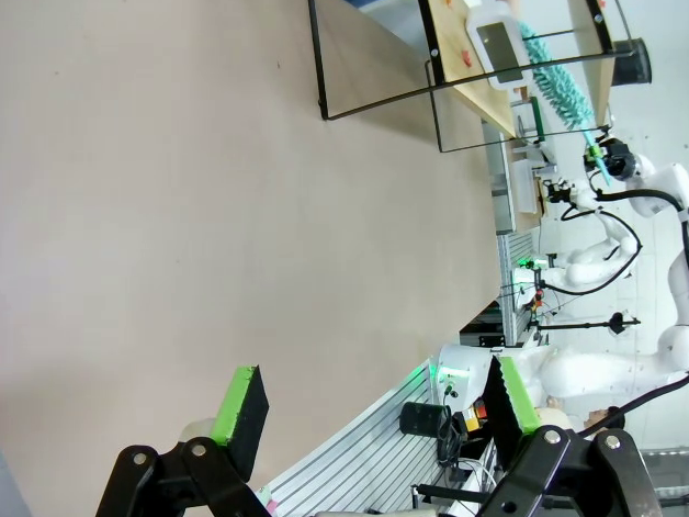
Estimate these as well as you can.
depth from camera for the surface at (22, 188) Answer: 0.194 m.
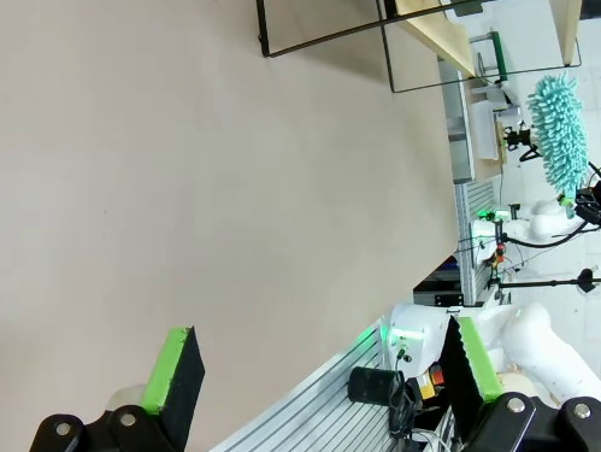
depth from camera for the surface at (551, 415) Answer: 0.092 m.
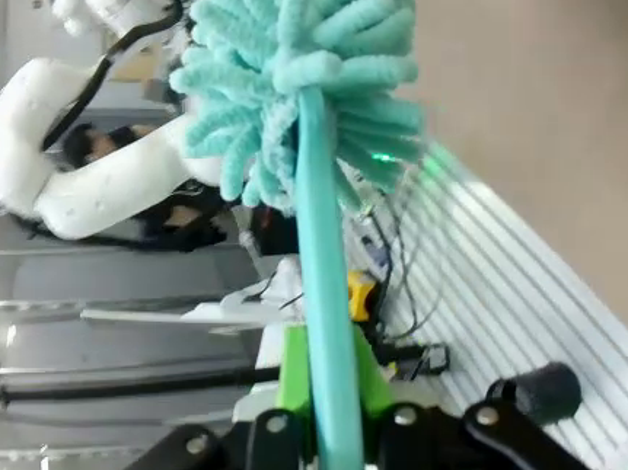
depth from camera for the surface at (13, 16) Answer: 4.906 m.
